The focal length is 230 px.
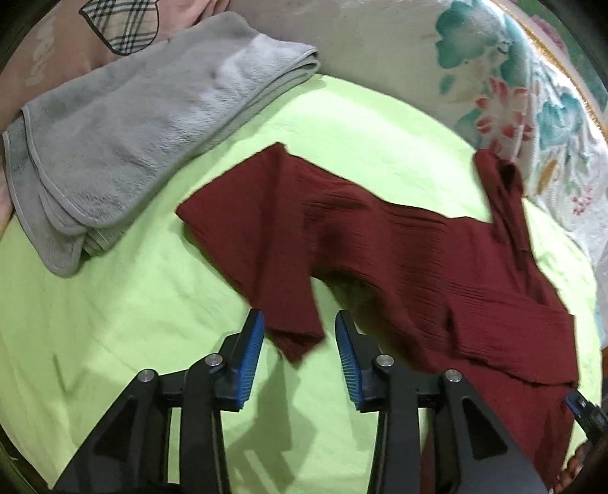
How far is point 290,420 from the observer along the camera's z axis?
0.123 metres

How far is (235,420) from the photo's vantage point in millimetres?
115

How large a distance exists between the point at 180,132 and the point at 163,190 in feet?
0.196

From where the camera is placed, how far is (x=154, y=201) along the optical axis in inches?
7.21

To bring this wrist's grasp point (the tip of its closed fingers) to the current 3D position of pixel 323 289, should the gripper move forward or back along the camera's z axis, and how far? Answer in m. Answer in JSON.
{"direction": "forward", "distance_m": 0.048}

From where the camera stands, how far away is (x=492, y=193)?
28.3 cm

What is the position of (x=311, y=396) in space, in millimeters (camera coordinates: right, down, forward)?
(8, 92, 134)

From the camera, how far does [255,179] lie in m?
0.195

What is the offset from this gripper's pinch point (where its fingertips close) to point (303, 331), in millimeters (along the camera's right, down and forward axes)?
(4, 14, 16)

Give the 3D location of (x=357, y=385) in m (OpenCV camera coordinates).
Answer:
(0.020, 0.045, 0.071)

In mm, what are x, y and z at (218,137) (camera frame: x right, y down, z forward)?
(-92, -134, 236)

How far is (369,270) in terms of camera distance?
151mm

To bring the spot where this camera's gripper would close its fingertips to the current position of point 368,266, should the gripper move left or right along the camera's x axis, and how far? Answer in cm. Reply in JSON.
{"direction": "right", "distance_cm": 4.6}

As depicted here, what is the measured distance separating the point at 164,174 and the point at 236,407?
0.648ft

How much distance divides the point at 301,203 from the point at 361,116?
0.226 metres

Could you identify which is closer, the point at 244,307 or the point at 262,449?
the point at 262,449

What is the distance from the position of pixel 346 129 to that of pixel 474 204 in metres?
0.227

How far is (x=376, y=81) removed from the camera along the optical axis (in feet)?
1.142

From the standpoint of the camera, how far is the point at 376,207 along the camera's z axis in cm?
21.0

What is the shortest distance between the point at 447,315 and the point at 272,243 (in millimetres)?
169

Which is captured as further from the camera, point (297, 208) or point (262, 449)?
point (297, 208)

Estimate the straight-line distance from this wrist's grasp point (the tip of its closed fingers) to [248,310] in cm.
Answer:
4.3

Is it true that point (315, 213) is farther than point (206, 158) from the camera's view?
No

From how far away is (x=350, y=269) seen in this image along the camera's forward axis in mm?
151

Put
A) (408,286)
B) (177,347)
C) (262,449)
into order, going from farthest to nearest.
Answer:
(408,286) → (177,347) → (262,449)

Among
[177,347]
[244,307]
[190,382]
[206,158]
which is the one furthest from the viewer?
[206,158]

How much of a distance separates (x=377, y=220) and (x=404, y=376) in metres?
0.150
